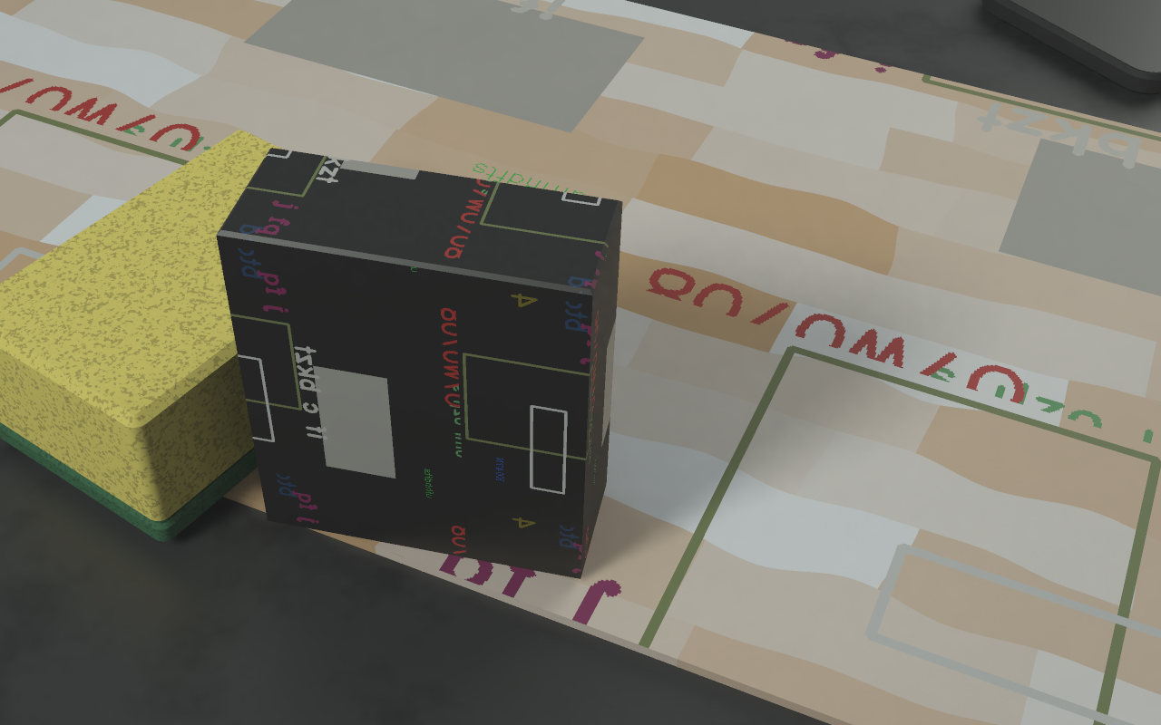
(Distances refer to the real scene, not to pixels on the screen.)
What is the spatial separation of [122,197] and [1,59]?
3.49 inches

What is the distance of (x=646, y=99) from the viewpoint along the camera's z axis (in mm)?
475

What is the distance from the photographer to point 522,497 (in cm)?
32.1

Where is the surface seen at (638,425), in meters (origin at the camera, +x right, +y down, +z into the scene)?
(0.014, 0.016, 0.372)

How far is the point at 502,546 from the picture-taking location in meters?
0.334

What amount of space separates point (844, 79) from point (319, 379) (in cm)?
24.5

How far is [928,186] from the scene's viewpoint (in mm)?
446

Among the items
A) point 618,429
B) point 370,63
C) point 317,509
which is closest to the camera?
point 317,509

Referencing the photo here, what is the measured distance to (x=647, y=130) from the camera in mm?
463

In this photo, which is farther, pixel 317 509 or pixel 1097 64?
pixel 1097 64

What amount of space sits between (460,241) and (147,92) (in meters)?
0.224

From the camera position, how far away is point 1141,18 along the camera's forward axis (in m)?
0.508

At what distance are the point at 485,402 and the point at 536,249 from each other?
0.118 ft

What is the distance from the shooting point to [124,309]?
33.8 centimetres

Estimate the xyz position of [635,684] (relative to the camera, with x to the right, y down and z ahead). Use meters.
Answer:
(0.012, 0.068, 0.320)

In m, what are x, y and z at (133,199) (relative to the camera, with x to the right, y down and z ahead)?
(-0.109, -0.040, 0.367)

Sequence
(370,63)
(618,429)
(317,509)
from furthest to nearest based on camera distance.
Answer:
(370,63) → (618,429) → (317,509)

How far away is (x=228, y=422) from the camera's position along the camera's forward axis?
339mm

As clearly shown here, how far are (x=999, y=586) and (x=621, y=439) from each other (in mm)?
95

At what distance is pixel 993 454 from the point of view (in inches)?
14.47

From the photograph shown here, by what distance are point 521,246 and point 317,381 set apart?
5.5 cm
